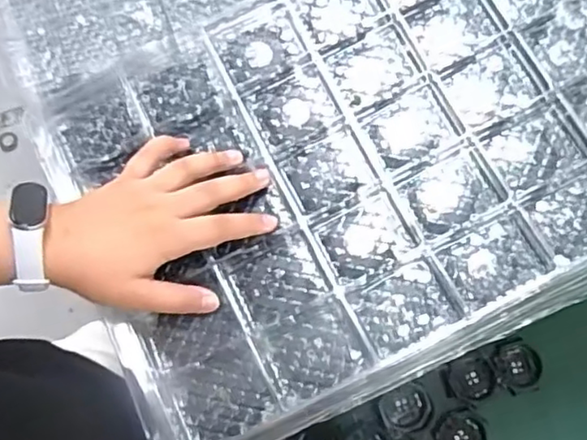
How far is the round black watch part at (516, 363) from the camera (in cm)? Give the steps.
Opposite edges: (508, 340), (524, 390)
Actual span ≈ 5.5 cm
Apparent span = √((524 − 508)² + (390 − 340)²) = 52 px
Focal length ≈ 610 px
Distance = focal length × actual span ÷ apparent span = 610 × 5.5 ÷ 52 = 64.5 cm
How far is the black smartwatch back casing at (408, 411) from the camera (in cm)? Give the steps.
Opposite edges: (382, 421), (429, 398)
Actual span ≈ 5.2 cm
Apparent span = √((429 − 382)² + (421 − 398)²) = 52 px
Distance = focal length × actual span ÷ apparent span = 610 × 5.2 ÷ 52 = 61.0 cm
